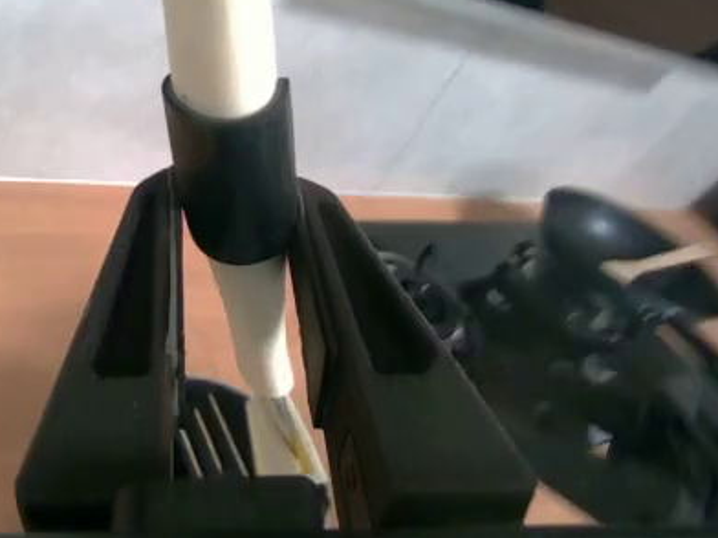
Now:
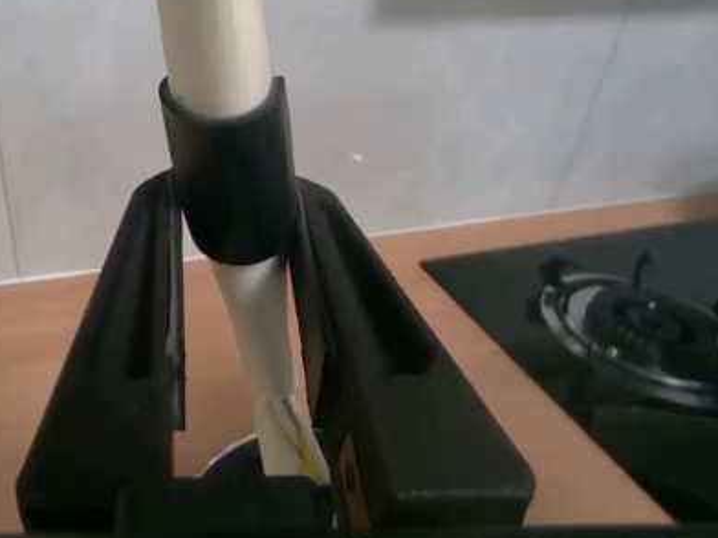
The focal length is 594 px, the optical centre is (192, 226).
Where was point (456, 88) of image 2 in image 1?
[333, 79]
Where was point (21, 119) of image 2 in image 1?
out of view
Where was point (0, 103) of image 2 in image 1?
out of view
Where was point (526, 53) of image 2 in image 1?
[393, 64]
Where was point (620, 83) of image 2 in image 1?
[450, 103]
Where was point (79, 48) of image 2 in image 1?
out of view
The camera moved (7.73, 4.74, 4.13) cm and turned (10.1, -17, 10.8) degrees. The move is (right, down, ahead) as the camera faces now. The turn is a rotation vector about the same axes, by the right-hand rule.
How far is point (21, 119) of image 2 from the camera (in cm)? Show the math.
Same point in image 1: out of view, so can't triangulate
Estimated depth ≈ 62.2 cm
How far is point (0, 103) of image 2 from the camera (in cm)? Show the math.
Same point in image 1: out of view, so can't triangulate
Estimated depth ≈ 60.8 cm
